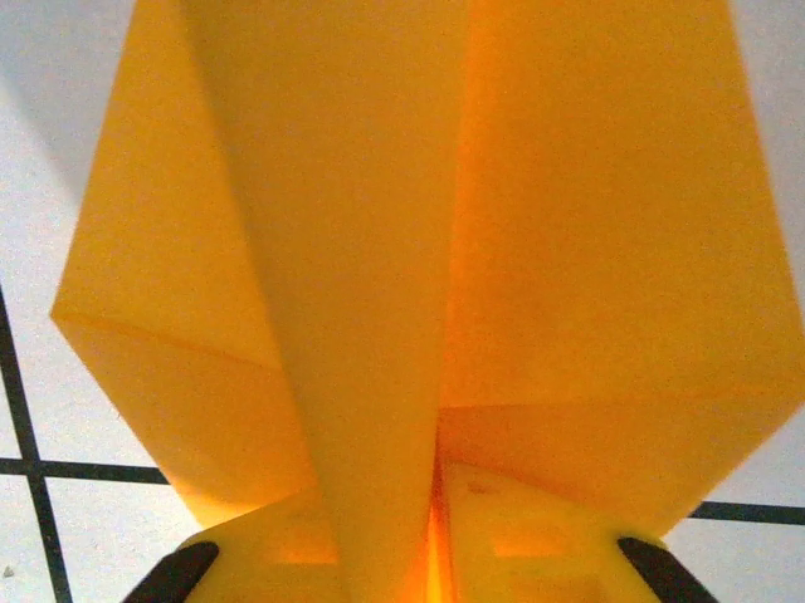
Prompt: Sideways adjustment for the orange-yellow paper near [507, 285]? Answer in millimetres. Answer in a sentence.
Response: The sideways correction needed to align the end effector with the orange-yellow paper near [507, 285] is 14 millimetres to the right.

